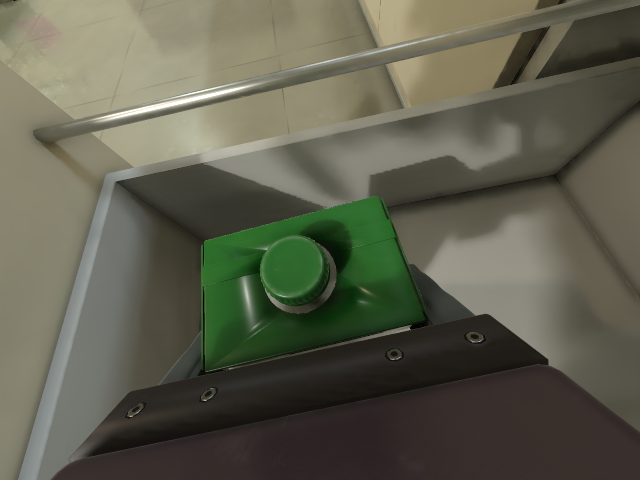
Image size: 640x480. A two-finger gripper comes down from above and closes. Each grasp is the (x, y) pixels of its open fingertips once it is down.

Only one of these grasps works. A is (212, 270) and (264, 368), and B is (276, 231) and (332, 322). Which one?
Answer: B

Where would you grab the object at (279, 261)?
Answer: [[250, 313], [343, 238]]

